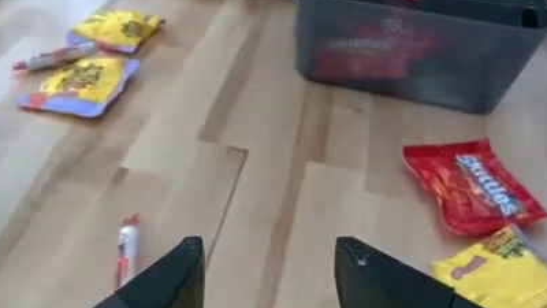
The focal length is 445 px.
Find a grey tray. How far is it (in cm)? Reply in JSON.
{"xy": [419, 29], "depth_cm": 33.9}
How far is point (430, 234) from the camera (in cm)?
28.5
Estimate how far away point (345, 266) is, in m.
0.097
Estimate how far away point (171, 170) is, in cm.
32.2
